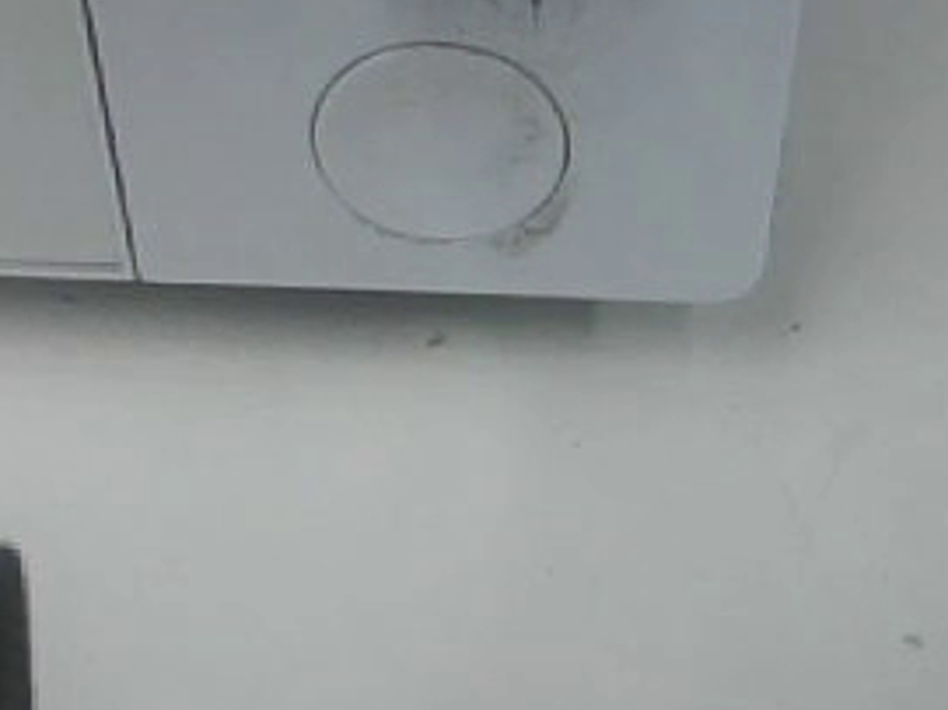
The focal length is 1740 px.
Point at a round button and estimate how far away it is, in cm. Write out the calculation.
Location: (442, 141)
Opposite edges: (313, 143), (568, 143)
Span in pixels = 568 − 313 = 255 px
Physical span ≈ 3.6 cm
Depth = focal length × physical span ÷ span in pixels = 1740 × 3.6 ÷ 255 = 24.6 cm
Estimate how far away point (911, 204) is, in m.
0.307
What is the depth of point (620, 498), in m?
0.255
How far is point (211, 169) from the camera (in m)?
0.249
